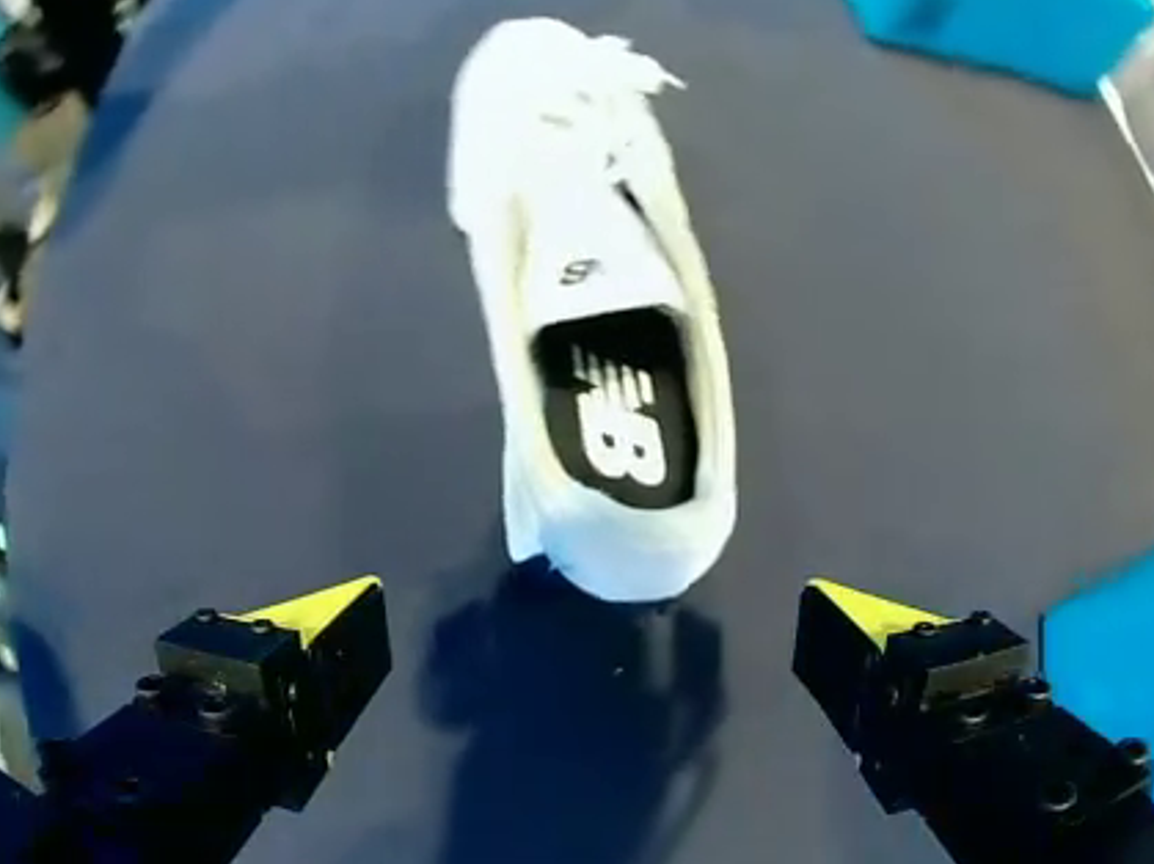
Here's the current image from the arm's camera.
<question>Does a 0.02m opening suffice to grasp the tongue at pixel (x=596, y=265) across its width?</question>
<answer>no</answer>
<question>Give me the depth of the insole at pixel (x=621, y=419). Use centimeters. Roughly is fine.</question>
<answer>23</answer>
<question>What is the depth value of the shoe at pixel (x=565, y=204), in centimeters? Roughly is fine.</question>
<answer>19</answer>
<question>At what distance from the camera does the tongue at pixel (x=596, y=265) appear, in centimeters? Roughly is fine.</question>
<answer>18</answer>
